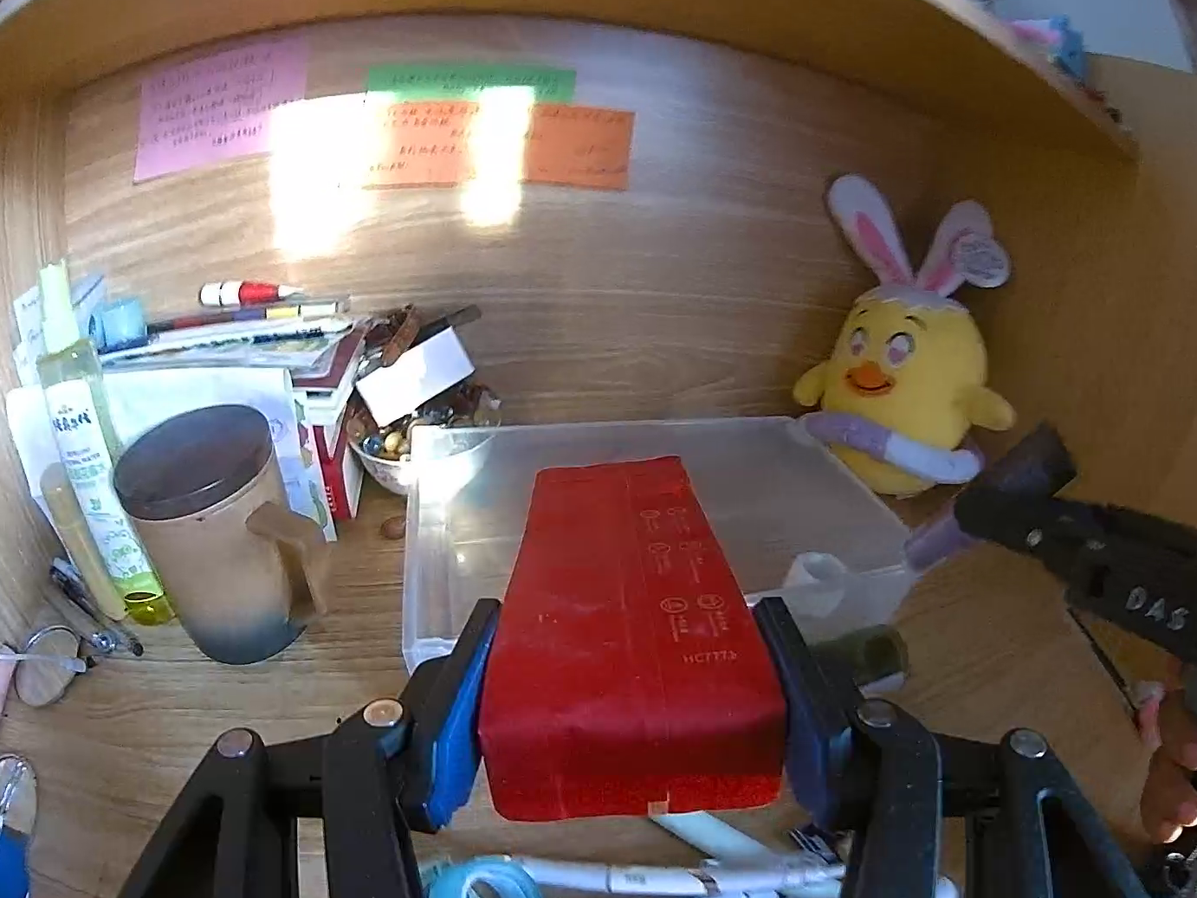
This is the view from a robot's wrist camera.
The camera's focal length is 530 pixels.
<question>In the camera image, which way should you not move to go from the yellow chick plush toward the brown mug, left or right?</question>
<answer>Right.</answer>
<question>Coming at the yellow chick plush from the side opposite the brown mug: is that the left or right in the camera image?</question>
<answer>Right.</answer>
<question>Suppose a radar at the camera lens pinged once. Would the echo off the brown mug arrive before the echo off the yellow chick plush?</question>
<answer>Yes.</answer>
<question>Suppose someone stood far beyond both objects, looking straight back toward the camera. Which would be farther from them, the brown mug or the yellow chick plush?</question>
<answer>The brown mug.</answer>
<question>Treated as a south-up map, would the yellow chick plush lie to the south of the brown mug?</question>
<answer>Yes.</answer>
